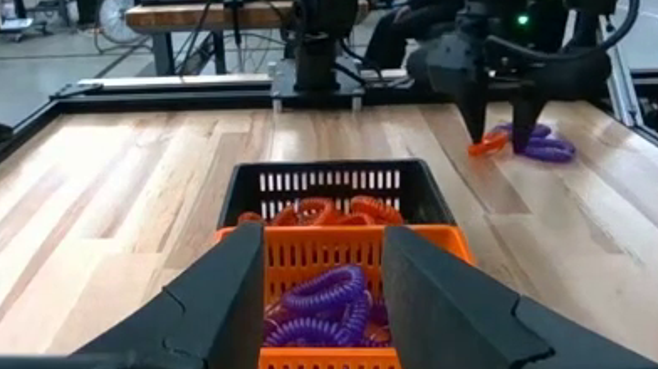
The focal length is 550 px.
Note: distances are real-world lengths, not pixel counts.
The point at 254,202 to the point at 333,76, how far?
0.345m
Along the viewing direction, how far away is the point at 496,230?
0.463m
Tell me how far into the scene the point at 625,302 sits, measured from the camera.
0.375m
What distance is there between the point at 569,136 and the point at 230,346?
0.669m
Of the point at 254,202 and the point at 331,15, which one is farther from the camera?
the point at 331,15
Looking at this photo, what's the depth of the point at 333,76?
0.757m
